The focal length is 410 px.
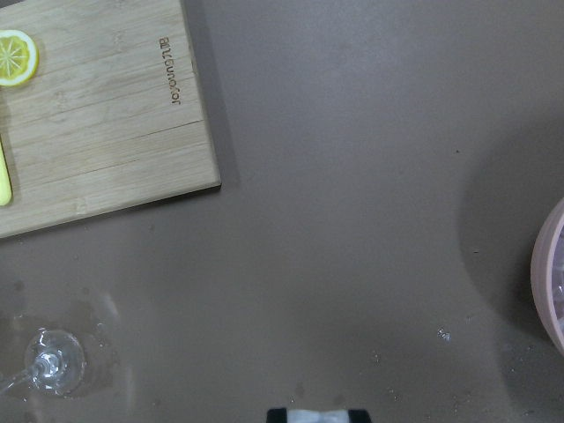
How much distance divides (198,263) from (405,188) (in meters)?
0.22

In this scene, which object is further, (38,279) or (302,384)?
(38,279)

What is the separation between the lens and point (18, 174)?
1.383ft

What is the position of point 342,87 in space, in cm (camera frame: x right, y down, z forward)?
(5.8, -12.0, 40.0)

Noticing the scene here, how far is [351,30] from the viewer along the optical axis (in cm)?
40.1

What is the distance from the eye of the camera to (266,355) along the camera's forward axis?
1.305 feet

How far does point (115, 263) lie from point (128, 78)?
18.9cm

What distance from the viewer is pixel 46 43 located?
0.42 meters

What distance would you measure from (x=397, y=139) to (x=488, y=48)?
0.395ft

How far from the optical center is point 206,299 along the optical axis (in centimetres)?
40.8

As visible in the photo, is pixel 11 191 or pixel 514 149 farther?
pixel 11 191

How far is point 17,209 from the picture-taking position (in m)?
0.42

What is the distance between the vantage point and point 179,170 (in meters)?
0.40

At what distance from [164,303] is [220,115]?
200 millimetres

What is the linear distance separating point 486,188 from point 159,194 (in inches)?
12.27

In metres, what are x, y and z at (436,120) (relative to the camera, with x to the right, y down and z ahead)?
(0.146, -0.086, 0.387)

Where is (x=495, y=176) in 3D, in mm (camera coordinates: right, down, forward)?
(198, -31, 378)

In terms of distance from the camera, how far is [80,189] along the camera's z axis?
413 millimetres

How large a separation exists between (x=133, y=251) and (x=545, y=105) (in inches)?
16.67

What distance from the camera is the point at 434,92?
15.32 inches

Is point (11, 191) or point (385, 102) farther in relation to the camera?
point (11, 191)
